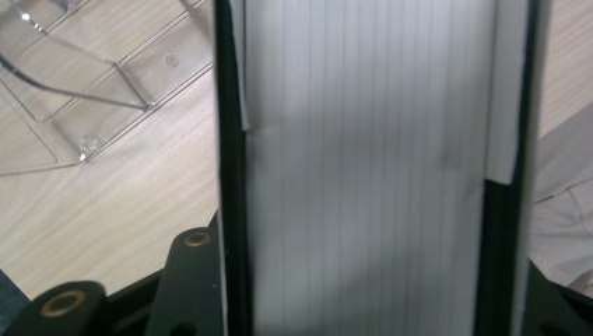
Input: Tell me how far into the scene the page block @ <362, 140> sits, measured from the camera. Answer in cm. No need to be exact.
Output: approximately 5 centimetres
Input: camera distance: the spot at <544, 171> less than the spot at <431, 16>? Reply YES or NO.
Output: NO
Input: Camera-to-spot at <174, 34> range? Answer in cm. No need to be exact.
Output: approximately 25 centimetres
Input: depth from camera for the spot at <38, 51>
Answer in cm. No need to be exact.
Output: approximately 25 centimetres
